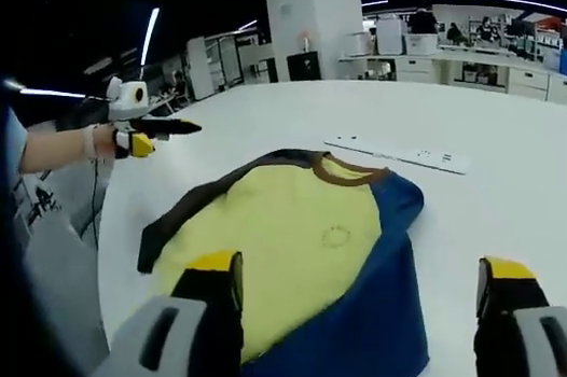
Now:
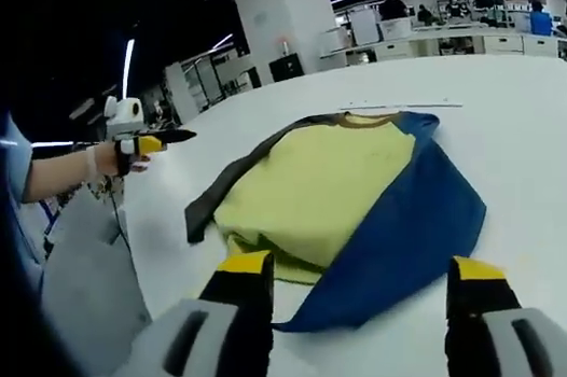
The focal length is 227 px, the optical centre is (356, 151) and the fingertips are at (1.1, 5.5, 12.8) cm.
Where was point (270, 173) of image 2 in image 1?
[225, 217]
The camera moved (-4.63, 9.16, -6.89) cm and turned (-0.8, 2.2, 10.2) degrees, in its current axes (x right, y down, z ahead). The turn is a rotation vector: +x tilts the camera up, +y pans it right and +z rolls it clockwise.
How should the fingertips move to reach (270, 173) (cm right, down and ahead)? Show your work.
Same point in image 1: (225, 217)
Lens distortion: too large to triangulate
Depth ≈ 33.6 cm
Right of the camera ≈ -13.6 cm
Down from the camera ≈ 3.4 cm
Offset = (right, down, depth) - fingertips = (-13.6, 3.4, 33.6) - (1.1, 5.5, 12.8) = (-14.7, -2.1, 20.8) cm
If I closed now, would that point be between the fingertips? no
